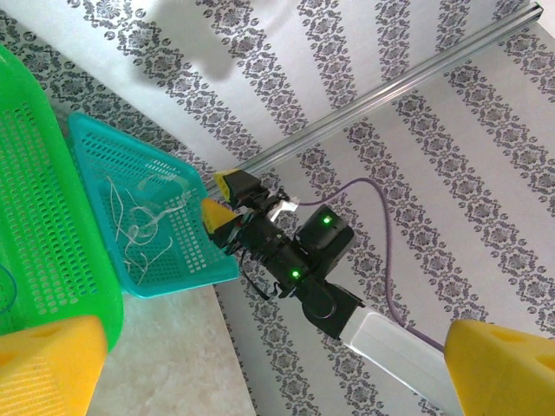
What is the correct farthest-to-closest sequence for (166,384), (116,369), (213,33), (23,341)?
(213,33)
(166,384)
(116,369)
(23,341)

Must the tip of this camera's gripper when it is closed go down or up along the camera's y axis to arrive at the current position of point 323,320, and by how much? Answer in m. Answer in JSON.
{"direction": "down", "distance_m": 0.103}

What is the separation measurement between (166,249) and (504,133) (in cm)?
76.0

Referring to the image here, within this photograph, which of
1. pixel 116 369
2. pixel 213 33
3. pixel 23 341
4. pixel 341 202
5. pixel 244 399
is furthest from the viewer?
pixel 341 202

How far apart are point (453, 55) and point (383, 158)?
288mm

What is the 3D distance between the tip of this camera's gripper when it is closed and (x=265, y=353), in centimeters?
76.8

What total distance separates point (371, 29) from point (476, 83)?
0.308 metres

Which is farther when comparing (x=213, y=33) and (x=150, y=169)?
(x=150, y=169)

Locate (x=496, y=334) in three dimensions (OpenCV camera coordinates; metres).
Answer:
(0.054, 0.029, 0.080)

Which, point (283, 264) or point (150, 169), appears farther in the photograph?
point (150, 169)

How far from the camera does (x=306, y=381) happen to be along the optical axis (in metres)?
0.755

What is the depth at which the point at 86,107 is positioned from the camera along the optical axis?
1.875ft

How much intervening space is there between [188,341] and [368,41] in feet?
2.227

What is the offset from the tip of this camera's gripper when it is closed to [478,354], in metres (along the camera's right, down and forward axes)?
(0.049, 0.000, -0.013)

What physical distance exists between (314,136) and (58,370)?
83.9 cm

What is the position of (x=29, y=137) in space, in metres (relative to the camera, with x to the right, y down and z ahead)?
(-0.281, -0.086, 0.393)

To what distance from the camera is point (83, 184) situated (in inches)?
15.61

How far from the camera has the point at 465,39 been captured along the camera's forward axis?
2.602ft

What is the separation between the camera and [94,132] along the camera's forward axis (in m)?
0.464

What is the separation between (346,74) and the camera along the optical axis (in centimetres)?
75.4

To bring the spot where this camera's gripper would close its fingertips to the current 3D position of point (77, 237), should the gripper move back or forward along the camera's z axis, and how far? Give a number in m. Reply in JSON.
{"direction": "forward", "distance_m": 0.279}

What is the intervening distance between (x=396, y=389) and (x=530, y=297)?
0.318 metres

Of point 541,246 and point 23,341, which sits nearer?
point 23,341

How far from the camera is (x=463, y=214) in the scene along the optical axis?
0.730m

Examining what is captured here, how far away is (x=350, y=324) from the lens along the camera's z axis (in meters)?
0.418

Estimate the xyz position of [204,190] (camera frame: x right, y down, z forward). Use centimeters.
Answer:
(-14.6, -4.5, 73.8)

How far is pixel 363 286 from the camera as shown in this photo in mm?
765
